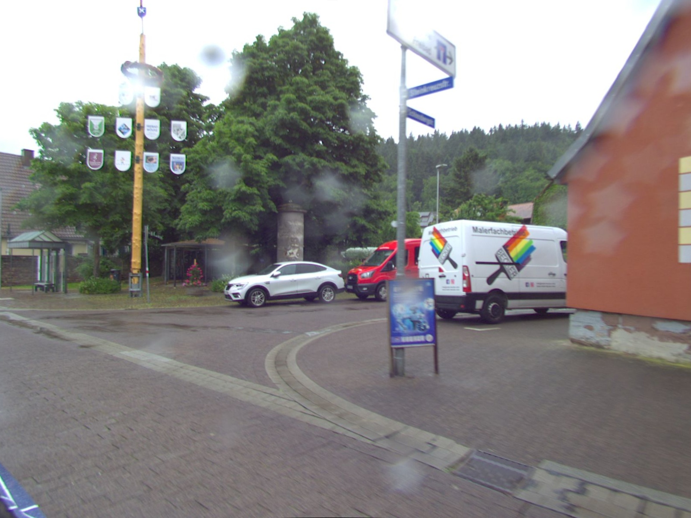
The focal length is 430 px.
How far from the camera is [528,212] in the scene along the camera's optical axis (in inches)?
1711

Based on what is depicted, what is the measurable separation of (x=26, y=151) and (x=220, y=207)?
2615cm

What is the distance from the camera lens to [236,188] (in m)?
18.2

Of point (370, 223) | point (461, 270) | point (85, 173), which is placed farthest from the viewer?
point (370, 223)

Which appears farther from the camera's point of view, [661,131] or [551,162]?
[551,162]

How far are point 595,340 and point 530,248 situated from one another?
4.39m

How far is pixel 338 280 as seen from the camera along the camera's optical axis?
1633 cm

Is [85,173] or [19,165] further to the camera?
[19,165]

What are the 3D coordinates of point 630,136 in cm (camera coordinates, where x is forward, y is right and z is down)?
(651, 424, -177)

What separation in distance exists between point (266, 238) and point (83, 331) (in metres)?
20.8

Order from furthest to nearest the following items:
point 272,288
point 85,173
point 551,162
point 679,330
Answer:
point 85,173 → point 272,288 → point 551,162 → point 679,330

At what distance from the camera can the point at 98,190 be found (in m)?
19.6

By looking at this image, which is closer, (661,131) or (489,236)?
(661,131)

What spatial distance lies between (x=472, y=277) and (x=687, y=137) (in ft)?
16.2

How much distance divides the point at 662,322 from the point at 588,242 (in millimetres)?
1526

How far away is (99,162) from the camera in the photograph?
18096mm

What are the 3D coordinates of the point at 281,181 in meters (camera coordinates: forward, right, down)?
(21.20, -3.16, -3.72)

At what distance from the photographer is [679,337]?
6.03m

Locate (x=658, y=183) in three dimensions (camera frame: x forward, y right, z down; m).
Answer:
(6.26, 4.46, -1.05)

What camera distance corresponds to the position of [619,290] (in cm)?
664

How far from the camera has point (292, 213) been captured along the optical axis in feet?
70.9

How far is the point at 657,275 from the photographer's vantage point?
6.20 metres

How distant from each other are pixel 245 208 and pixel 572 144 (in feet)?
46.5
